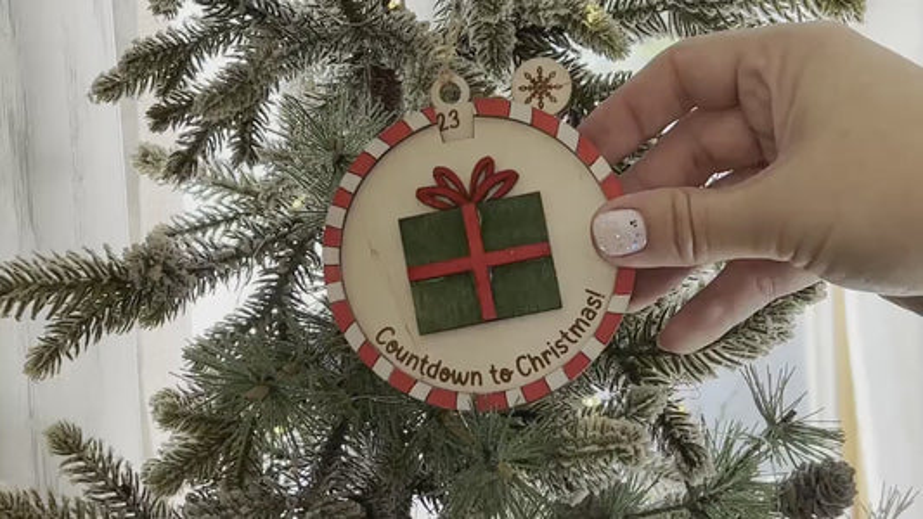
Input: Before I do anything, I need to know how wide the laser cut wood ornament at (477, 249) is. In cm, please. Leave out the unit.
Output: 9.0
Input: Before I do anything, I need to know how wide the red ribbon on gift at (473, 227) is. In cm, please. Leave out the unit.
Output: 4.2
Input: Before I do anything, I need to know how wide the red and white striped border at (348, 317) is. In cm, please. Leave out the unit.
Output: 9.0
Input: Before I do anything, I need to know how wide the snowflake charm at (542, 85) is. In cm, please. Leave out the unit.
Output: 1.7
Input: Before I do anything, I need to know how wide the wrapped present cutout at (478, 251) is. In cm, please. Leave out the unit.
Output: 4.8
Input: How long is the red bow at (468, 196) at its longest point? In cm, please. Leave out the unit.
Output: 3.0
